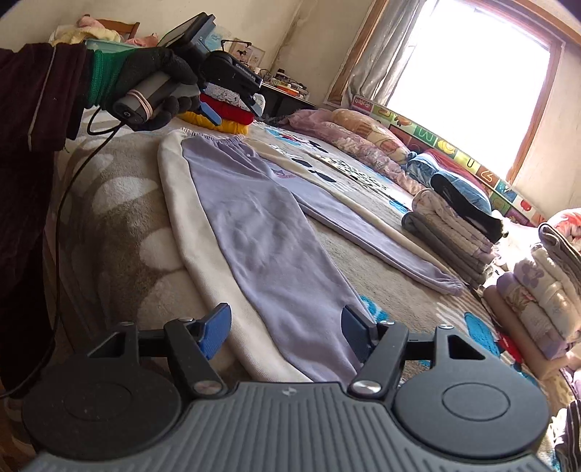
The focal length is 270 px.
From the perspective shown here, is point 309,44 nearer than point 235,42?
No

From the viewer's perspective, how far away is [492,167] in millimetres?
1371

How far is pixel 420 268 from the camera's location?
0.378m

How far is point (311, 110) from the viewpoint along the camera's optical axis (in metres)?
1.585

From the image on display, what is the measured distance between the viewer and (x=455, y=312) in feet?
1.038

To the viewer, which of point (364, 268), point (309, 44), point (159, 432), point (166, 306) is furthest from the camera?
point (309, 44)

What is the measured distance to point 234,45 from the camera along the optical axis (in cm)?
171.9

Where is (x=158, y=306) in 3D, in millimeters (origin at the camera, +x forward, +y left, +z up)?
(188, 99, -47)

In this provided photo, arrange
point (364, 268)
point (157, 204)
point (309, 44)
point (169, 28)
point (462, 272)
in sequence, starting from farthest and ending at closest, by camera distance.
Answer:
point (309, 44) > point (169, 28) > point (462, 272) > point (364, 268) > point (157, 204)

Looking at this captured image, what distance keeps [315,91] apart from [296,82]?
212mm

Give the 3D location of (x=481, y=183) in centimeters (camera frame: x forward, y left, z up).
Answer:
(140.3, -126.9, 40.0)

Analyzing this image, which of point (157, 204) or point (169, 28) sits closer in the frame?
point (157, 204)

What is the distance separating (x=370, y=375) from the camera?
0.199ft

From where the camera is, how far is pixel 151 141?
15.13 inches

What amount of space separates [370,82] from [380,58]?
0.681ft

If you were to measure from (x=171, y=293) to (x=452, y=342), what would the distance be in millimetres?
189

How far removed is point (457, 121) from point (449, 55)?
1.683ft

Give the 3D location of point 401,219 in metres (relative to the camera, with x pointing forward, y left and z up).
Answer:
(0.596, -0.268, 0.059)

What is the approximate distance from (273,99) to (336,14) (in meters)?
1.017

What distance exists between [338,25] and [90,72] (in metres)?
2.367

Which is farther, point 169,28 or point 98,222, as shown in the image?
point 169,28

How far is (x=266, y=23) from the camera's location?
176.6 cm

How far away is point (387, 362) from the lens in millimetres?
66
